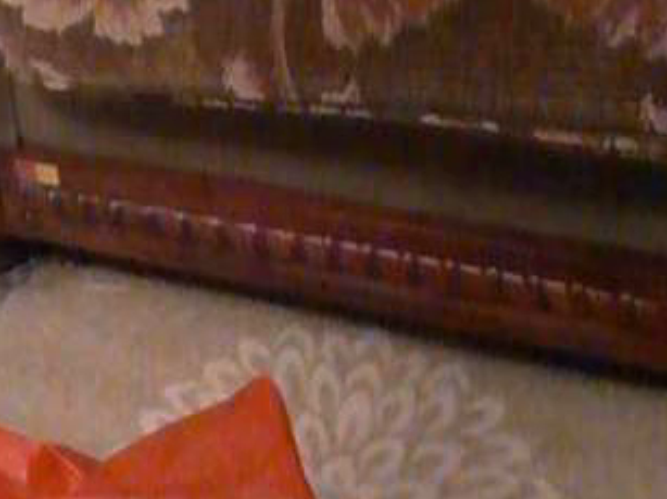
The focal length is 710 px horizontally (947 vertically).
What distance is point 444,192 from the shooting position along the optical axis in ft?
2.249

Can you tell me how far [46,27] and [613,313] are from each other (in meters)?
0.548

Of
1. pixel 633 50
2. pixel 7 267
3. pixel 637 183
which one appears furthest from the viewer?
pixel 7 267

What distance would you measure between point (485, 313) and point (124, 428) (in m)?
0.384

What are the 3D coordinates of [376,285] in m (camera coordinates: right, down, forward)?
(0.043, 0.028, 0.726)

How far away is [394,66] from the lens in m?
0.552

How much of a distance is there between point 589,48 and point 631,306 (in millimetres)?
233

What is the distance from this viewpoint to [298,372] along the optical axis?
794mm

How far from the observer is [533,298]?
0.690 m

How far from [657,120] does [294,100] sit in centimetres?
26.8

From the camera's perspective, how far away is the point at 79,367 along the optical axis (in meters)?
0.793

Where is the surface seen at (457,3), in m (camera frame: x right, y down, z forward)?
(0.088, -0.131, 0.527)

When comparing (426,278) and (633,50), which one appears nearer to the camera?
(633,50)

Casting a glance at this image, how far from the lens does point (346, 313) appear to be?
2.841 ft

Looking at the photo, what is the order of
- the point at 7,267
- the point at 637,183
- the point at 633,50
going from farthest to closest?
the point at 7,267 → the point at 637,183 → the point at 633,50

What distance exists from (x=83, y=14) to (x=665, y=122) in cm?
45.8

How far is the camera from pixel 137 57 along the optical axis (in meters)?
0.602

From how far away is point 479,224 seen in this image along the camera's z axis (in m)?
0.690

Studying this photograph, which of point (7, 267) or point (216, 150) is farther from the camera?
point (7, 267)

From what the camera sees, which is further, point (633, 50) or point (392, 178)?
point (392, 178)

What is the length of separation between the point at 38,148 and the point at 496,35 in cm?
51.1

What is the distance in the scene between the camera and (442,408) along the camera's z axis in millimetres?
761

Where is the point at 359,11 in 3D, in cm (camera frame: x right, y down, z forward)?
(1.8, -13.3, 54.6)
